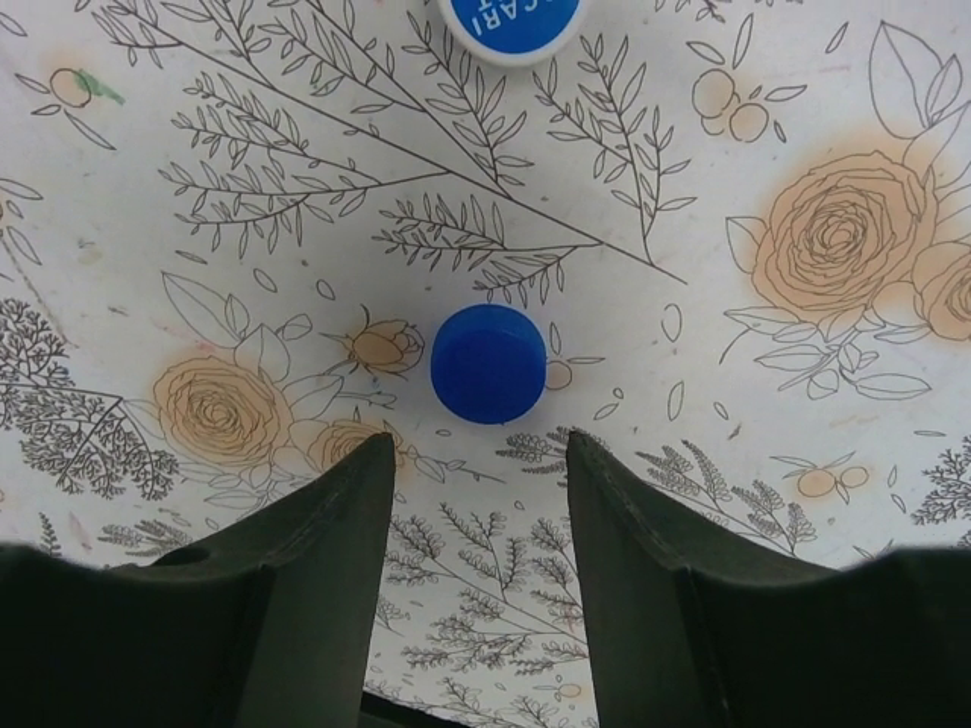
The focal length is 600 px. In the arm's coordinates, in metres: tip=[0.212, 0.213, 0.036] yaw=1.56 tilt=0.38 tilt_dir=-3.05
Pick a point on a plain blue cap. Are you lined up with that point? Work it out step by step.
Plain blue cap: at (487, 349)
Going straight down, the gripper lands at: (482, 429)
Gap right in the picture ≈ 0.001 m
Gap up in the picture ≈ 0.023 m
Picture right, in the arm's axes = (cos(yaw), sin(yaw)) = (cos(1.56), sin(1.56)) = (0.011, 1.000)
Picture up, in the arm's axes = (-sin(yaw), cos(yaw)) = (-1.000, 0.011)
Move = gap right × picture right + gap up × picture up = 0.001 × (0.011, 1.000) + 0.023 × (-1.000, 0.011) = (-0.023, 0.001) m
New position = tip + move = (0.212, 0.213) + (-0.023, 0.001) = (0.189, 0.214) m
Distance to move = √((-0.023)² + 0.001²) = 0.023 m
Lined up (within 0.02 m)? 0.023 ≥ 0.02, so no
